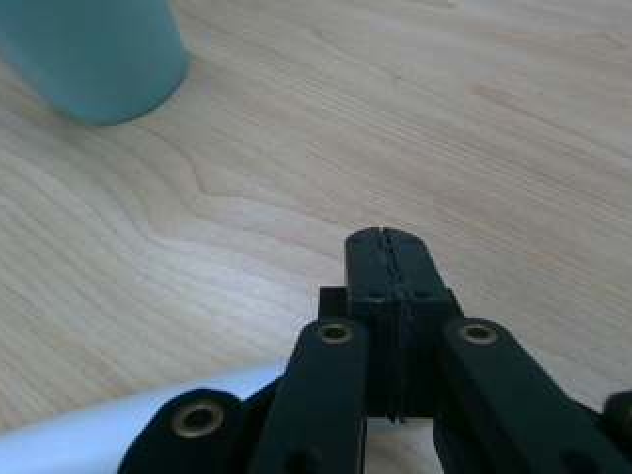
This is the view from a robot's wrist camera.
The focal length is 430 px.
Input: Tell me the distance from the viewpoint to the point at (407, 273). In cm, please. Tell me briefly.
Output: Relative to the camera, the point at (407, 273) sits at a depth of 8.7 cm.
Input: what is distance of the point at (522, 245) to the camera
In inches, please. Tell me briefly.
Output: The distance between the lens and the point at (522, 245) is 5.9 in.
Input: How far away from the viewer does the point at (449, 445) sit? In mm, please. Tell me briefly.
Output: The distance between the lens and the point at (449, 445) is 70 mm.
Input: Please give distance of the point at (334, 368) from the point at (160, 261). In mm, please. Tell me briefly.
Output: The distance separating the point at (334, 368) and the point at (160, 261) is roughly 122 mm.
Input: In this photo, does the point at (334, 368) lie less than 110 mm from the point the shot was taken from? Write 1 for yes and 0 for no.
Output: 1
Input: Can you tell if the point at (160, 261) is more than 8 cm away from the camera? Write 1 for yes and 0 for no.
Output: 1
